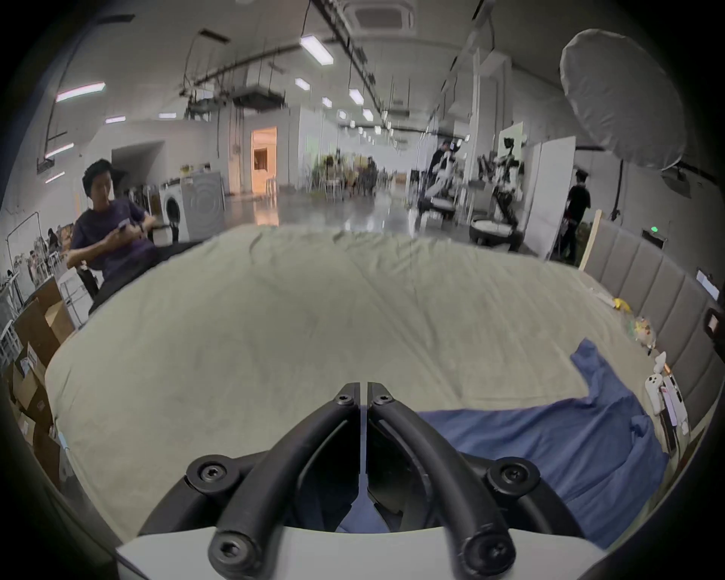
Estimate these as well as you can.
**Question:** Tell me the distance from the camera to point (261, 153). Tell me briefly.
**Answer:** From the lens, point (261, 153) is about 5.7 metres away.

**Question:** Compare the depth of point (311, 344) and point (296, 138); which is closer to the camera? Answer in a sentence.
**Answer:** Comparing how far point (311, 344) and point (296, 138) are from the camera, the nearer is point (311, 344).

**Question:** Does point (448, 180) appear closer to the camera than point (353, 116) in this picture? True or false?
**Answer:** True

**Question:** What's the camera depth reading for point (306, 105)? Tell me briefly.
**Answer:** The camera sees point (306, 105) at a depth of 5.2 metres.

**Question:** I want to know how far point (400, 205) is from the camera. Tell me briefly.
**Answer:** Point (400, 205) lies at roughly 4.8 metres from the camera.

**Question:** Based on this photo, what's the distance between point (261, 153) and point (353, 116)? Tell me briefly.
**Answer:** The estimated distance from point (353, 116) to point (261, 153) is 3.3 metres.

